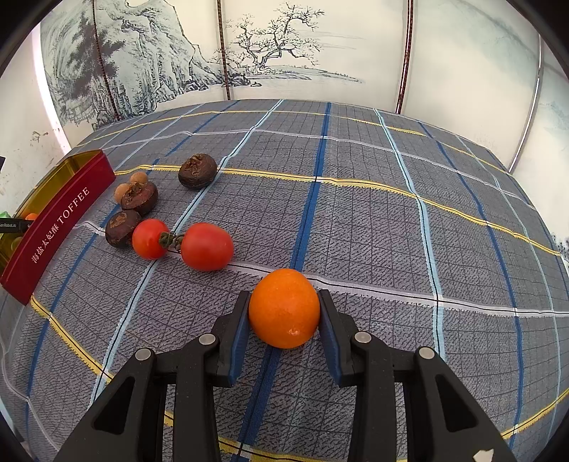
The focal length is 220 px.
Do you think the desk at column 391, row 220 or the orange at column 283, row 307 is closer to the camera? The orange.
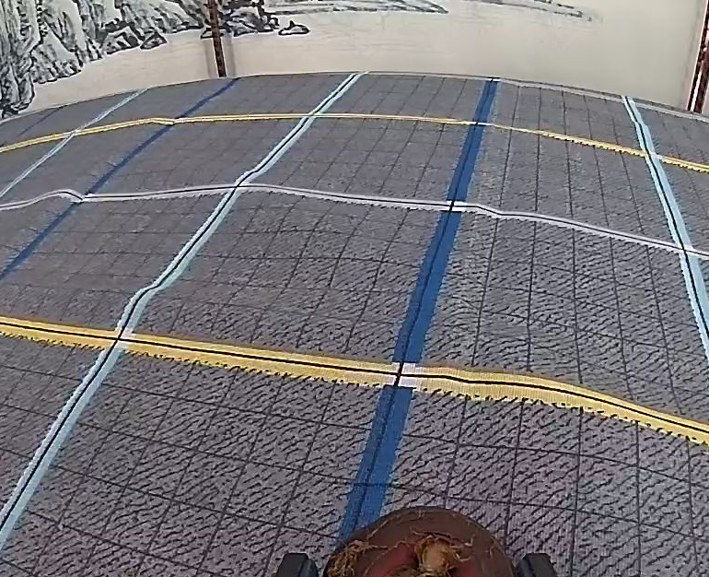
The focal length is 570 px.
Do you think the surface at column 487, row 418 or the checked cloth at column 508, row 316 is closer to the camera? The surface at column 487, row 418.
